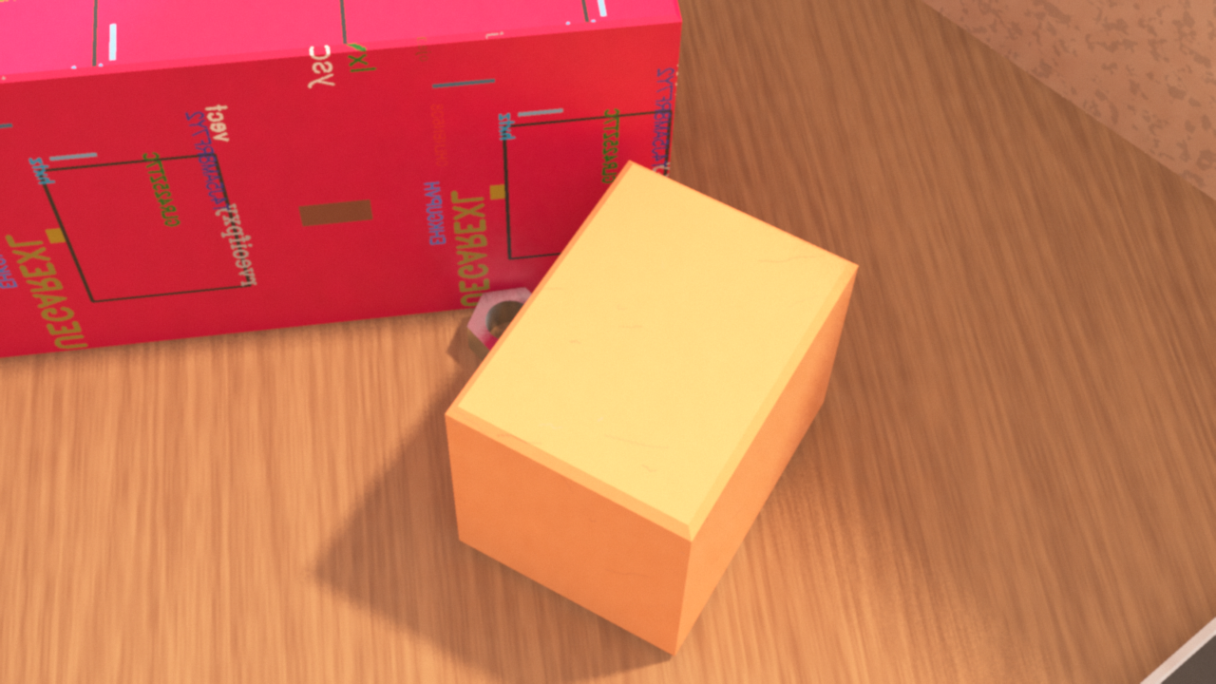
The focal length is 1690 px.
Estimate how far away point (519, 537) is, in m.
0.260
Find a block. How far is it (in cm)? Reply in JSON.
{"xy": [646, 403], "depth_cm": 24.0}
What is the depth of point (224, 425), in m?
0.286
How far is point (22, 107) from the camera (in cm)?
24.1
